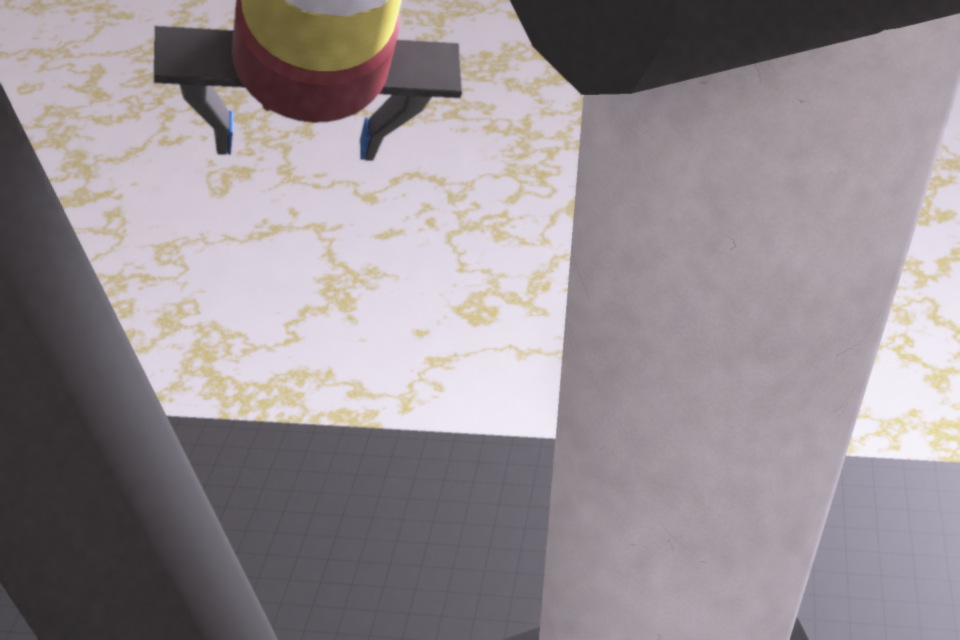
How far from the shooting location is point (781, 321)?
0.254m

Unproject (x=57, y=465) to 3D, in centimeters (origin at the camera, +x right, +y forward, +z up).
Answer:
(-8.8, 31.1, -3.0)

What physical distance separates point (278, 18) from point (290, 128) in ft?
8.220

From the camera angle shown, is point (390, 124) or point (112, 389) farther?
point (390, 124)

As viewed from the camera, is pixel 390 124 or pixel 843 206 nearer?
pixel 843 206

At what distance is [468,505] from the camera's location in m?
0.741

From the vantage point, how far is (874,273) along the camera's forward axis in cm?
25.4

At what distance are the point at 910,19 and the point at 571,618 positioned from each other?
0.586 feet

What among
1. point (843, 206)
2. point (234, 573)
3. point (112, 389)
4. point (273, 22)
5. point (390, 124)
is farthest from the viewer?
point (390, 124)

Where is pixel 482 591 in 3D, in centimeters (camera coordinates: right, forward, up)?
(0.1, 69.4, -12.6)

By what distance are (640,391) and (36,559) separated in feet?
0.464

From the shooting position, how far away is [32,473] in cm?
30.9

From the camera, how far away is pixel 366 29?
1.769ft

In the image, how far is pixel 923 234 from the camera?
256.1 cm

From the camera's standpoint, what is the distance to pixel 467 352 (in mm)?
2364

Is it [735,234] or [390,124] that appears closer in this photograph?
[735,234]

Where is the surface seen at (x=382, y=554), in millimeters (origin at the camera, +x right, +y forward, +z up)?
(-47, 717, -113)

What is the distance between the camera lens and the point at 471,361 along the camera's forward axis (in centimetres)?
234.4

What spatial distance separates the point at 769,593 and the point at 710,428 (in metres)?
0.064

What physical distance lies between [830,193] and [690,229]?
23mm

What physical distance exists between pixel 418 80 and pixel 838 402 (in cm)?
36.0

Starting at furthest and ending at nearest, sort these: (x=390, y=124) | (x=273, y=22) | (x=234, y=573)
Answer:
(x=390, y=124) → (x=273, y=22) → (x=234, y=573)

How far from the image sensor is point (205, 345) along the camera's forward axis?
2420mm
